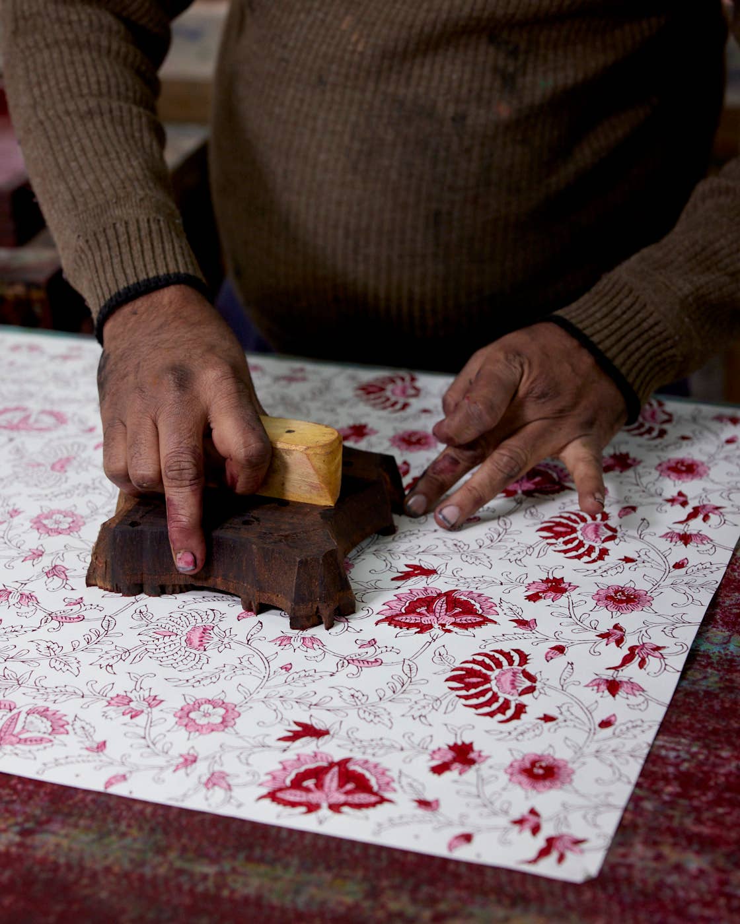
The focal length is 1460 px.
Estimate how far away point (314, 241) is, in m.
1.138
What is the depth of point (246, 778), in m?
0.721
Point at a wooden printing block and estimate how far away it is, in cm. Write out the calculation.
Pixel: (259, 544)
Edges: (90, 569), (392, 525)
Apparent span = √((392 - 90)² + (569 - 525)²) = 305 px
True span ≈ 17.5 cm
Distance = focal length × true span / apparent span = 1460 × 17.5 / 305 = 83.8 cm
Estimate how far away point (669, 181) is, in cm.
118.2
